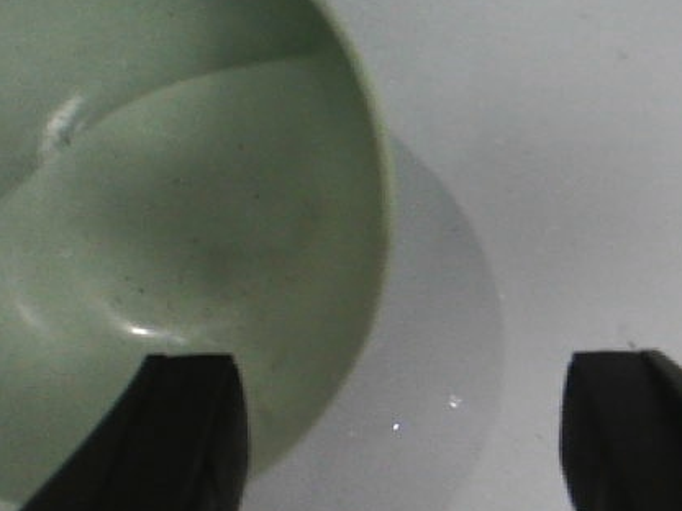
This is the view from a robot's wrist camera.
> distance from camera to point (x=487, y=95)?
22.3 centimeters or so.
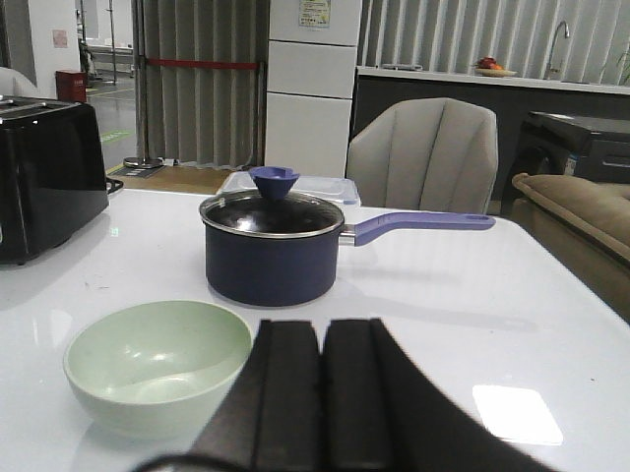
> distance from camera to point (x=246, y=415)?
8.3 centimeters or so.
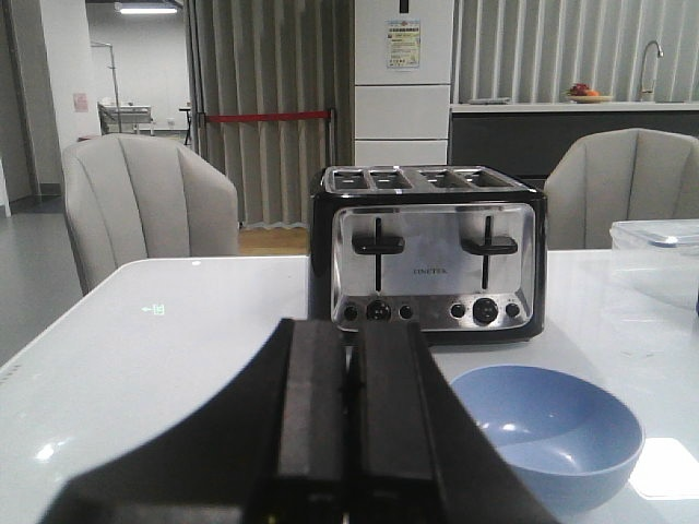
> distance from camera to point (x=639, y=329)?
64.0 centimeters or so.
